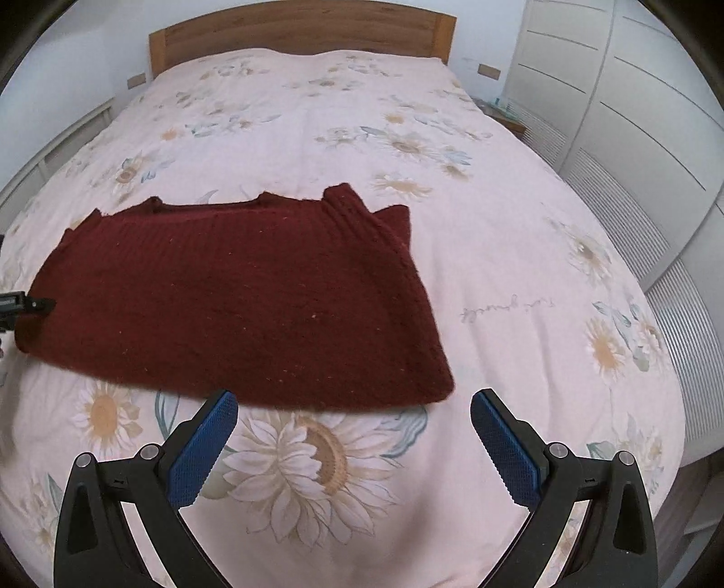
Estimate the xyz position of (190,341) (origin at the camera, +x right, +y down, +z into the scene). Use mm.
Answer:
(-139, 28, 204)

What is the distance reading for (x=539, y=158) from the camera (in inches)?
23.07

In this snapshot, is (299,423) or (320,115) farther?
(320,115)

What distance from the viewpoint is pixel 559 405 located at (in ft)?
0.669

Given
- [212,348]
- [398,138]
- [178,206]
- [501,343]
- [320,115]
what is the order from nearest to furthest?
[212,348] → [501,343] → [178,206] → [398,138] → [320,115]

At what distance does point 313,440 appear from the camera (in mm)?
183

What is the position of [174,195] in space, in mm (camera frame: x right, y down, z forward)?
(-265, -165, 320)

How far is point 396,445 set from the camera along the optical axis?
0.605 ft

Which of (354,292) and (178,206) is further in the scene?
(178,206)

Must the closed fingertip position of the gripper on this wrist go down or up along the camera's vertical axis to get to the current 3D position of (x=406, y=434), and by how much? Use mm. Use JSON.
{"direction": "down", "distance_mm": 56}

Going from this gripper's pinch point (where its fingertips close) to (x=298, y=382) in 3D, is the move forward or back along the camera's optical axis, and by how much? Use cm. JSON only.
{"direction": "forward", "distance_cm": 6.6}

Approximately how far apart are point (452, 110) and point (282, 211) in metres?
0.807

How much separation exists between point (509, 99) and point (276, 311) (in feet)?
6.806

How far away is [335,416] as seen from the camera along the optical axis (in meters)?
0.194

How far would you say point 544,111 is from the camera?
1020 mm

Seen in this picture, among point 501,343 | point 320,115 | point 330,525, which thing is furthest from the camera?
point 320,115

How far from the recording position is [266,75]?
75.7 cm

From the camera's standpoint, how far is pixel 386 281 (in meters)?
0.233

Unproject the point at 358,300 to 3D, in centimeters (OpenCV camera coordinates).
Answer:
(0.1, -0.7, 22.7)

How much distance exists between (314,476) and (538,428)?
7.56 inches

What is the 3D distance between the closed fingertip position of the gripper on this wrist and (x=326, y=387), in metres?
0.072

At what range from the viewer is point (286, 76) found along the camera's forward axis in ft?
2.585

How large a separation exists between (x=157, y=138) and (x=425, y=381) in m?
0.787

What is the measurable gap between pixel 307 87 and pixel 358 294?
90.7cm

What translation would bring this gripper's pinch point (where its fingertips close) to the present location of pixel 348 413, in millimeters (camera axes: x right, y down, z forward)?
(-7, 41, 67)

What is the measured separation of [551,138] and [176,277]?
1.755 metres

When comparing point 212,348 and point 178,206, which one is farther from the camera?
point 178,206
